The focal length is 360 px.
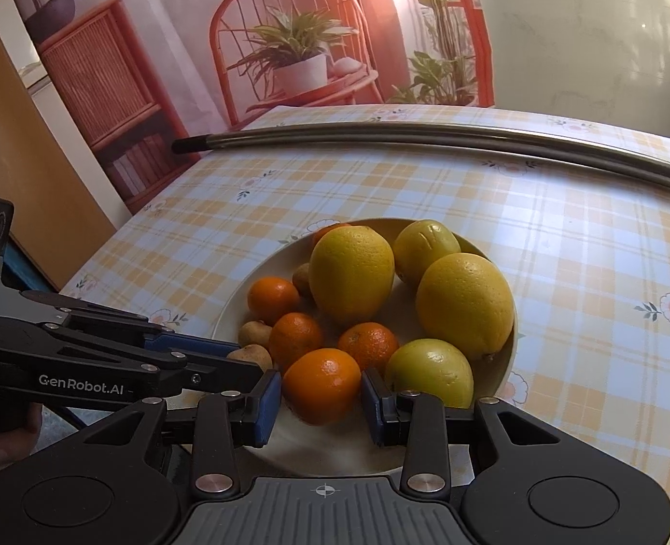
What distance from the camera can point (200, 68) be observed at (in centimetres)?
66.8

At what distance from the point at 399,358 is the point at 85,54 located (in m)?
0.81

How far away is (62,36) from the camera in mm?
456

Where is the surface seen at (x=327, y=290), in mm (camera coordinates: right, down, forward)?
(-5, 10, 215)

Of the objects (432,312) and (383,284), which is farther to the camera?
(383,284)

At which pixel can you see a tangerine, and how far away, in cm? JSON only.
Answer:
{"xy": [322, 385], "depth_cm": 14.0}

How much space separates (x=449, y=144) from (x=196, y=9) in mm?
635

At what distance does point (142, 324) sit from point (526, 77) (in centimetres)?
144.9

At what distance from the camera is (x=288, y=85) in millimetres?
791

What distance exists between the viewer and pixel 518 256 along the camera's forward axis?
0.820 feet

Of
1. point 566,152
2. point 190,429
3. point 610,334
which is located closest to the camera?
point 190,429

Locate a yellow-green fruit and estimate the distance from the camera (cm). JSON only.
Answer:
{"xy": [429, 373], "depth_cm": 15.4}

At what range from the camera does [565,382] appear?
6.79 inches

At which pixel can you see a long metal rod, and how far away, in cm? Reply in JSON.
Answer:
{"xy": [434, 136], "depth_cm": 38.7}

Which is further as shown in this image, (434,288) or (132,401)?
(434,288)

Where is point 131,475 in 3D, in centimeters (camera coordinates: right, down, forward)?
(-3.7, 3.6, 5.0)

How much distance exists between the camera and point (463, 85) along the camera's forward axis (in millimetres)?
1018

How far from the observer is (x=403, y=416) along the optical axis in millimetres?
98

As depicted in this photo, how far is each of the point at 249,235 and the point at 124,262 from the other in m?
0.19

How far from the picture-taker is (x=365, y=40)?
813 mm
